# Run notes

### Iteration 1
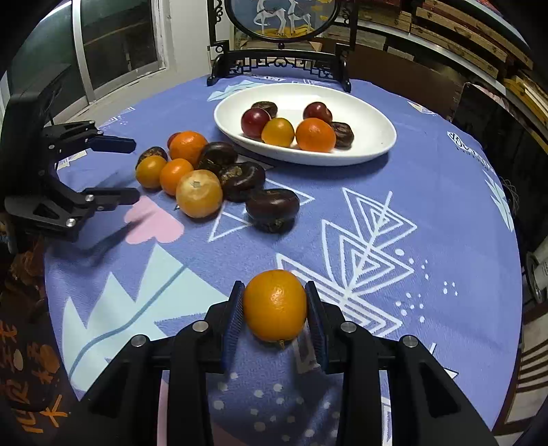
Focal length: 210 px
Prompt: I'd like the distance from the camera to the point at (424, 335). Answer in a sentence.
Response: Looking through the camera, the point at (424, 335) is about 4.6 inches away.

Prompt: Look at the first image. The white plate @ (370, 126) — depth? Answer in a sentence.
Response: Looking through the camera, the white plate @ (370, 126) is about 10.7 inches away.


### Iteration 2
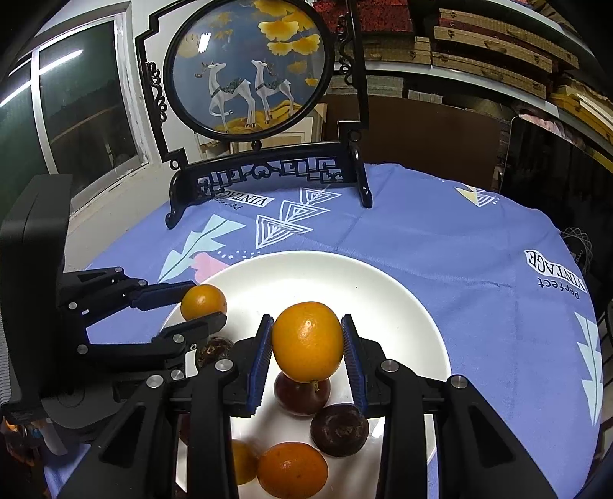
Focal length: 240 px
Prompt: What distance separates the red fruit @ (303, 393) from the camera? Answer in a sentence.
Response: The distance between the camera and the red fruit @ (303, 393) comes out to 5.5 inches.

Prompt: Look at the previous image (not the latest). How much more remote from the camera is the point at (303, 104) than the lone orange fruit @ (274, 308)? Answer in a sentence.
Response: The range offset of the point at (303, 104) beyond the lone orange fruit @ (274, 308) is 8.8 inches.


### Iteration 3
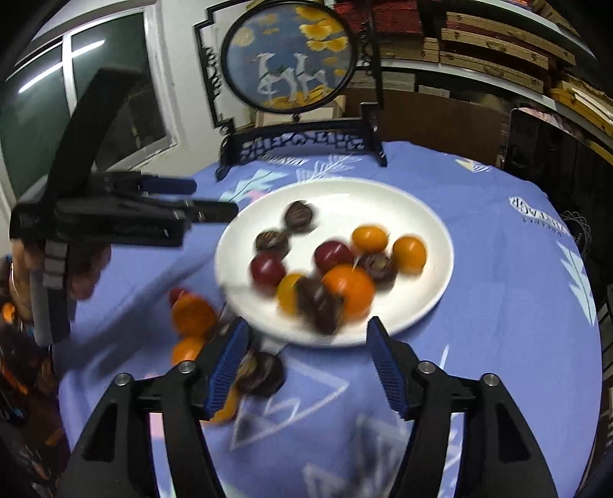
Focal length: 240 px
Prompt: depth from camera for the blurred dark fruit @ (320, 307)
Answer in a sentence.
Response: The blurred dark fruit @ (320, 307) has a depth from the camera of 5.8 inches.

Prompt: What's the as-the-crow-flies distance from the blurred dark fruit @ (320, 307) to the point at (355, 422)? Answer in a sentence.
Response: Going straight from the blurred dark fruit @ (320, 307) to the point at (355, 422) covers 3.6 inches.

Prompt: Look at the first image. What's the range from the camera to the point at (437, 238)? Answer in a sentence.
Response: From where the picture was taken, the point at (437, 238) is about 6.6 inches away.

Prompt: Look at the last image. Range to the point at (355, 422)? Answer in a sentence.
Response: The camera is separated from the point at (355, 422) by 5.5 inches.

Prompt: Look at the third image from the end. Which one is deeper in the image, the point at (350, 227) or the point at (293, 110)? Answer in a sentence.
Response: Of the two, the point at (293, 110) and the point at (350, 227), the farther is the point at (293, 110).

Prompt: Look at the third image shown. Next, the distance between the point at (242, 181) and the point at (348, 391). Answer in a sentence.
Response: The point at (242, 181) and the point at (348, 391) sit about 17.5 inches from each other.

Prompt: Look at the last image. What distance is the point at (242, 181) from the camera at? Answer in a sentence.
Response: Along the camera's viewing axis, the point at (242, 181) is 18.5 inches out.

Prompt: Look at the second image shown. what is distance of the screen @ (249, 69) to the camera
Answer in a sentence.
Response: The range from the camera to the screen @ (249, 69) is 11.4 inches.

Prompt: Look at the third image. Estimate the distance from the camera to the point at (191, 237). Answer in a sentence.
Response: The point at (191, 237) has a depth from the camera of 13.2 inches.

